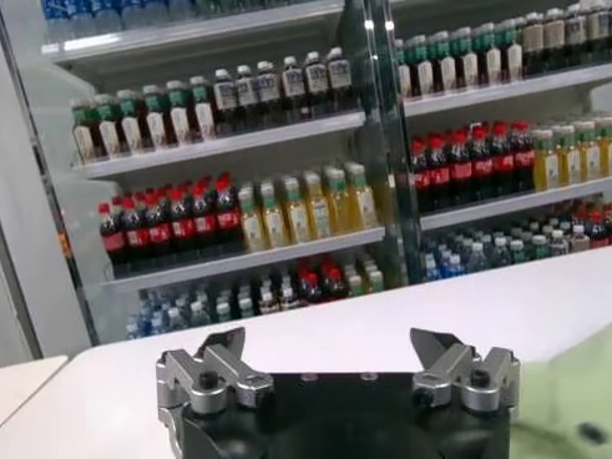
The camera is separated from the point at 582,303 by 0.5 m.
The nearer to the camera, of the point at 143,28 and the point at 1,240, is the point at 143,28.
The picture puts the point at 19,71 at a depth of 1.1 m.
